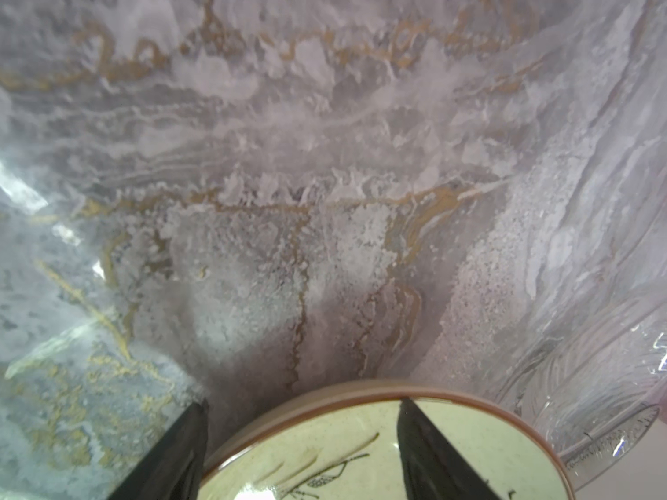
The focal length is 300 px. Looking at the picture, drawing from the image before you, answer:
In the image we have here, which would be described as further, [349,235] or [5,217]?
[349,235]

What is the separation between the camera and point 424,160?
9.5cm

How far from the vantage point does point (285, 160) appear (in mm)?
76

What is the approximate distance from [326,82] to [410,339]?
0.344ft

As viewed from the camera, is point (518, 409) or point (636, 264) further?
point (518, 409)

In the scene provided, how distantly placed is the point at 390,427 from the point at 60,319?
12.2 cm

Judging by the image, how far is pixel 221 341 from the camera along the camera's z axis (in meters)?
0.094

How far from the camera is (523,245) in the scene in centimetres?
13.7

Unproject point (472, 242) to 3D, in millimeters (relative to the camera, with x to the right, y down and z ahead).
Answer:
(54, -3, 122)

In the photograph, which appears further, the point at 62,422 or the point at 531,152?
the point at 531,152

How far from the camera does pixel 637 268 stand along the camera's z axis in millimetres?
194

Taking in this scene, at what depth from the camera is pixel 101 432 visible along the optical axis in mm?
91

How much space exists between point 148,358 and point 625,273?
0.817ft

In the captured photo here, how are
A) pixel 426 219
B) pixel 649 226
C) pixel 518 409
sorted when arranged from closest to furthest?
pixel 426 219 → pixel 649 226 → pixel 518 409

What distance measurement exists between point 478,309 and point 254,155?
124mm

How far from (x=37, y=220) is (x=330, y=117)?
0.235ft

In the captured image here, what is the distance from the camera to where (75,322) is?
0.237ft

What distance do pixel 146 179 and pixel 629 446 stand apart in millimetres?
547

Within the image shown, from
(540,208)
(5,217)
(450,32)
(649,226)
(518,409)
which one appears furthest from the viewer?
(518,409)

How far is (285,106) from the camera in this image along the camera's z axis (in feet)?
0.231

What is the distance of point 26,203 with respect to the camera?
5.7 centimetres

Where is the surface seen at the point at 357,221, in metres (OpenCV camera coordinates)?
(0.007, -0.008, 0.095)

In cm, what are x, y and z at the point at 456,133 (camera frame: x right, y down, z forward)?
(3.7, -3.4, 9.5)
